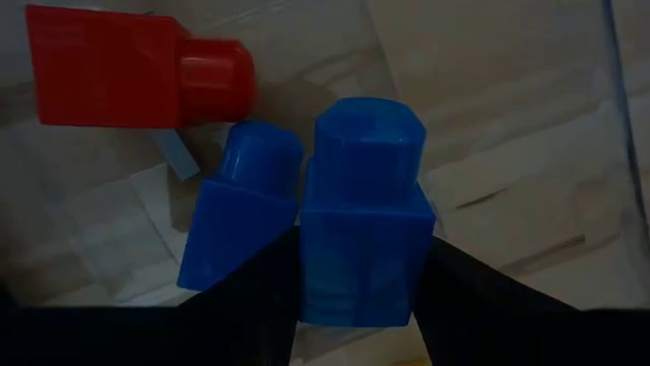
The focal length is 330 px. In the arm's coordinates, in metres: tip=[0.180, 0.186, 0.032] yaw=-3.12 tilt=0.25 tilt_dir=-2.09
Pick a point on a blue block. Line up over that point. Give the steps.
Blue block: pixel (362, 241)
Spot straight below the gripper: (357, 243)
Offset right in the picture ≈ -0.006 m
Offset up in the picture ≈ 0.009 m
Picture right, in the arm's axes = (cos(yaw), sin(yaw)) = (cos(-3.12), sin(-3.12)) = (-1.000, -0.022)
Picture up, in the arm's axes = (-sin(yaw), cos(yaw)) = (0.022, -1.000)
Move = offset right * picture right + offset up * picture up = -0.006 * (-1.000, -0.022) + 0.009 * (0.022, -1.000) = (0.006, -0.009) m
Target = tip + move = (0.180, 0.186) + (0.006, -0.009) = (0.186, 0.177) m
Length of the move = sqrt(0.006^2 + (-0.009)^2) = 0.011 m
Lined up before moving (within 0.02 m)? 0.011 < 0.02, so yes
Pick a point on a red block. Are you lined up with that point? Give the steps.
Red block: pixel (132, 67)
Spot straight below the gripper: (357, 243)
Offset right in the picture ≈ -0.066 m
Offset up in the picture ≈ 0.054 m
Picture right, in the arm's axes = (cos(yaw), sin(yaw)) = (cos(-3.12), sin(-3.12)) = (-1.000, -0.022)
Picture up, in the arm's axes = (-sin(yaw), cos(yaw)) = (0.022, -1.000)
Move = offset right * picture right + offset up * picture up = -0.066 * (-1.000, -0.022) + 0.054 * (0.022, -1.000) = (0.067, -0.053) m
Target = tip + move = (0.180, 0.186) + (0.067, -0.053) = (0.247, 0.133) m
Length of the move = sqrt(0.067^2 + (-0.053)^2) = 0.085 m
Lined up (within 0.02 m)? 0.085 >= 0.02, so no
